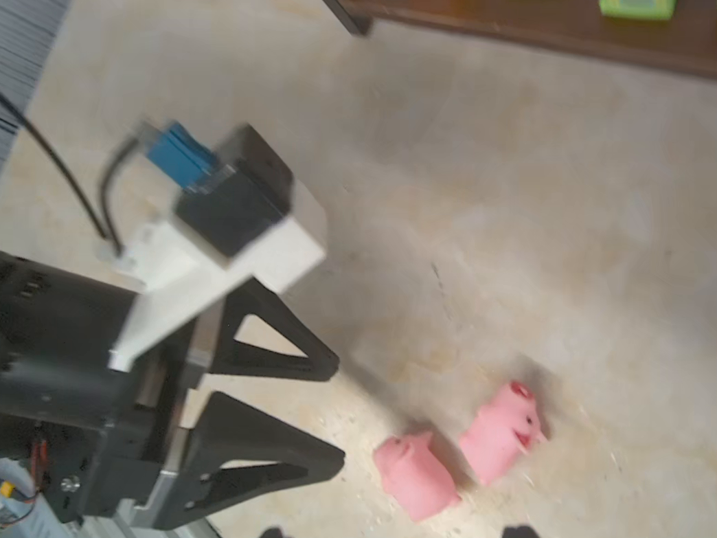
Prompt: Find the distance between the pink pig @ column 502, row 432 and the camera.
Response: Somewhere near 0.221 m.

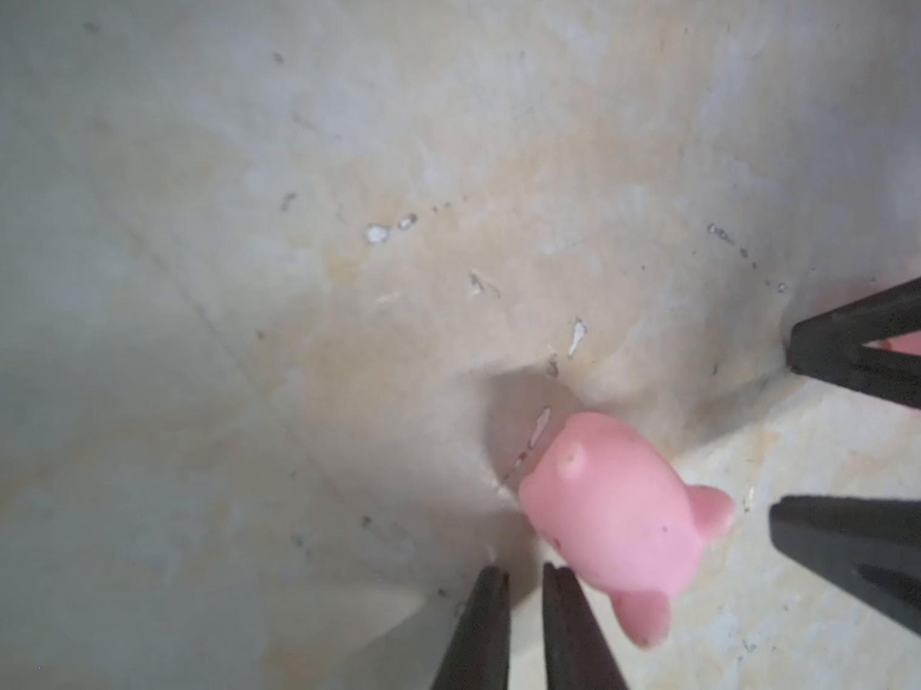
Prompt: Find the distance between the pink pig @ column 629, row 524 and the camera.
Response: Somewhere near 0.073 m.

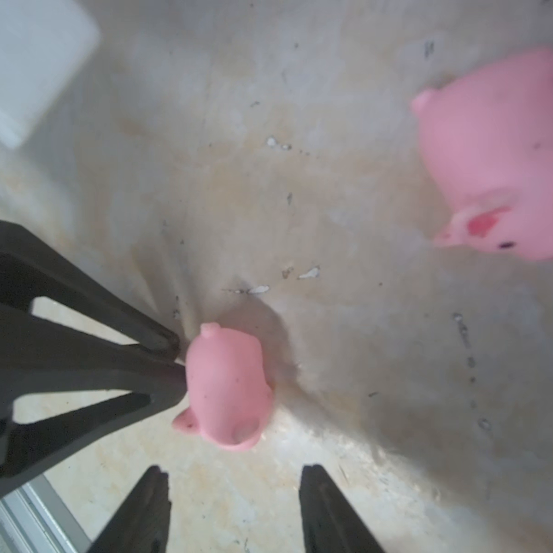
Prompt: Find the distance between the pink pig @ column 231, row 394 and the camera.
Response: Somewhere near 0.109 m.

